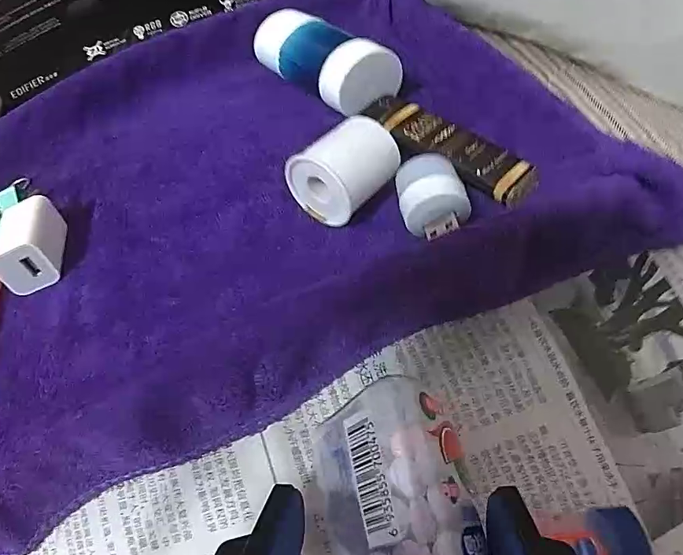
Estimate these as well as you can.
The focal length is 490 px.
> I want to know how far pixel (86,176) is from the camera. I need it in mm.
216 mm
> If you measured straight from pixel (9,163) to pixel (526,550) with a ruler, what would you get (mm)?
296 mm
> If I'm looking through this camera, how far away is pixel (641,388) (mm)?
134 mm
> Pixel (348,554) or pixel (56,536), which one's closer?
pixel (348,554)
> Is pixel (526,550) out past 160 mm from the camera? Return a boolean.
false
